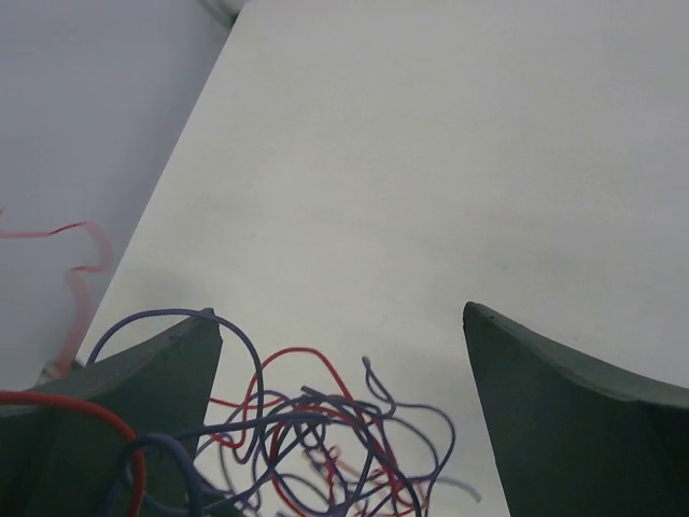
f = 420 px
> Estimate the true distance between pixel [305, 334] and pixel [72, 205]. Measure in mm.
512 mm
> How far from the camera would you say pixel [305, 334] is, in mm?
440 mm
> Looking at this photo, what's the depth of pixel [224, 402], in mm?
469 mm
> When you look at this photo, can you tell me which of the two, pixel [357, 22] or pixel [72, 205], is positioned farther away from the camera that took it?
pixel [72, 205]
